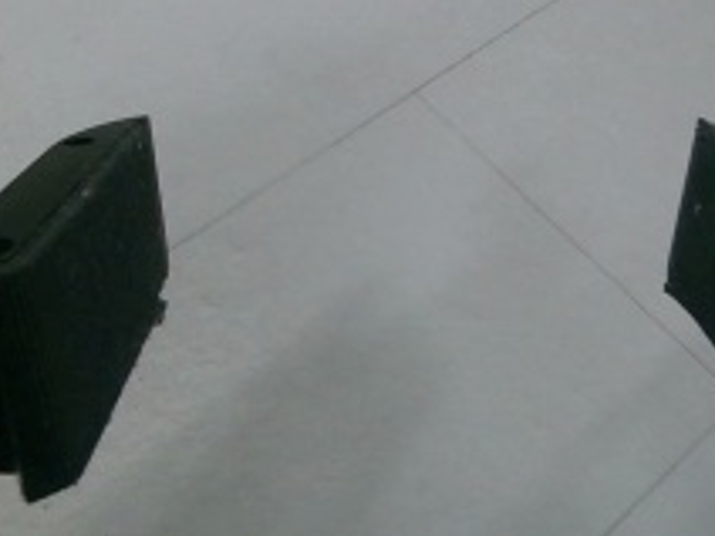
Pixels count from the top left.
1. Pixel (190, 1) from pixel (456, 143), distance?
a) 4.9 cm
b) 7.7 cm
b
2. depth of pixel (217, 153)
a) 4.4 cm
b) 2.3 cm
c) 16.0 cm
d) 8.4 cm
c
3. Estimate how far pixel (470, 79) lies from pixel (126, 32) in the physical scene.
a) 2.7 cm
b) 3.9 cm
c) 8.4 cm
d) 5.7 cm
c
